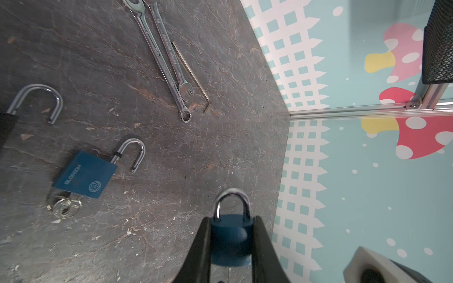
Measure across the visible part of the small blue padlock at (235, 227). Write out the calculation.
True span ≈ 2.2 cm
Endpoints: (211, 226), (253, 228)
Span in the image = √((253 - 211)² + (228 - 226)²) = 42 px
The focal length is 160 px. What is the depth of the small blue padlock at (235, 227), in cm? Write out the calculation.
Depth = focal length × true span / span in the image = 160 × 2.2 / 42 = 8.4 cm
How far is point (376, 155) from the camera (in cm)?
55.6
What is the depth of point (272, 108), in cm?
56.2
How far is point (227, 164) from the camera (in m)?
0.358
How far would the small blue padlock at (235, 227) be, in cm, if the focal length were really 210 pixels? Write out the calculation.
Depth = focal length × true span / span in the image = 210 × 2.2 / 42 = 11.0 cm
